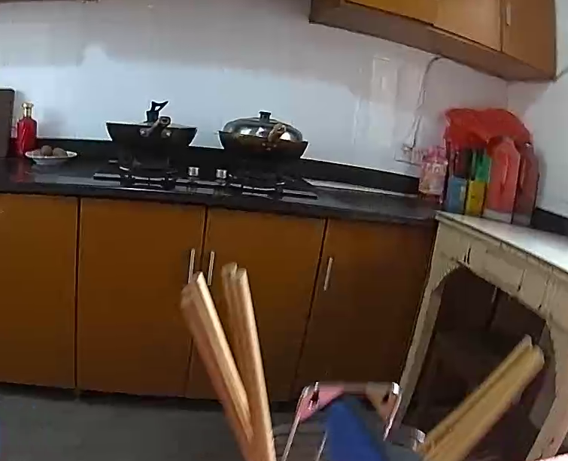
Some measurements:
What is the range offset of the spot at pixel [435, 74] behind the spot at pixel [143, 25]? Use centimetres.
36
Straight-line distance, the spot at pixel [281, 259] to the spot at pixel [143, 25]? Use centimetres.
110
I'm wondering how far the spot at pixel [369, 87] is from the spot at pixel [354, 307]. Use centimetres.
100
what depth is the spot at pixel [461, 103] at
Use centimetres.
213
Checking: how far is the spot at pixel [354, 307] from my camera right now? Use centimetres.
156
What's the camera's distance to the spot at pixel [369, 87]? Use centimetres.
199
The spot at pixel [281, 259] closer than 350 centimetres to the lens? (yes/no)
yes
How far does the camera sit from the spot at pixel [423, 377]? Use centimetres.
157
